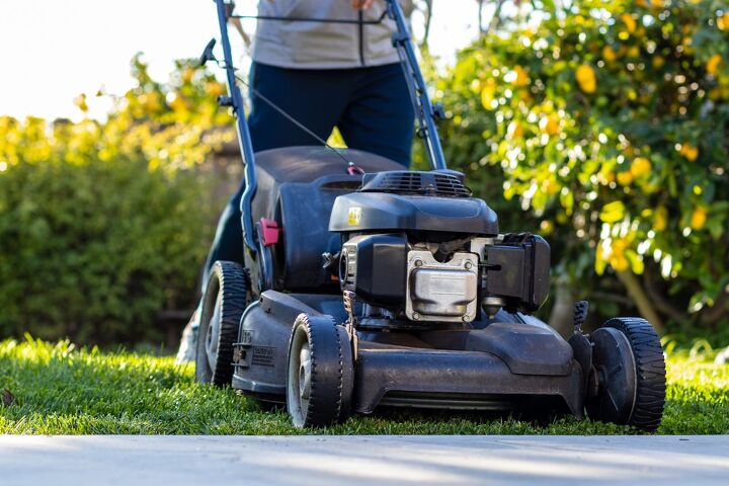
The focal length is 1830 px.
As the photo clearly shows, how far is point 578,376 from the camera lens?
4.62 meters

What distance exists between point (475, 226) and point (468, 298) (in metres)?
0.19

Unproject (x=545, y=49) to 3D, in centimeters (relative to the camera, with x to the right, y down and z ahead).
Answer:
(87, -93, 877)

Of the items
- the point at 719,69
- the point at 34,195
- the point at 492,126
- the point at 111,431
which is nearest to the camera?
the point at 111,431

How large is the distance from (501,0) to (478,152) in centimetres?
390

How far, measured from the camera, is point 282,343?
4.87 metres

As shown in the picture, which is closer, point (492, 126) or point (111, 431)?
point (111, 431)

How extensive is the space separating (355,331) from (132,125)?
14.7 metres

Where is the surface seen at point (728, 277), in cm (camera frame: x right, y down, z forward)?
(170, 16, 851)

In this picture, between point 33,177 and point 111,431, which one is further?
point 33,177

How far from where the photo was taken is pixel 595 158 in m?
8.45

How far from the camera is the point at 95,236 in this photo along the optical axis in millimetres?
13075

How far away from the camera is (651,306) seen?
399 inches

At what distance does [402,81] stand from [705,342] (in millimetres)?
3083

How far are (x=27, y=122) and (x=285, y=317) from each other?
31.5ft

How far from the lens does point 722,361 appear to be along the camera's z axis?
8.13 meters

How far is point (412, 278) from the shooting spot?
4.61 meters

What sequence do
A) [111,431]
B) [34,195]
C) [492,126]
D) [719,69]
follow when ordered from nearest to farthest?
[111,431] → [719,69] → [492,126] → [34,195]

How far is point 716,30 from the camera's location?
7.99 metres

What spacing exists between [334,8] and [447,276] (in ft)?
7.20

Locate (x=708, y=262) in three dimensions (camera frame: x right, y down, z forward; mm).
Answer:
(1648, 95, 8757)

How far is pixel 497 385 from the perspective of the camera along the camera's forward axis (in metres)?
4.46
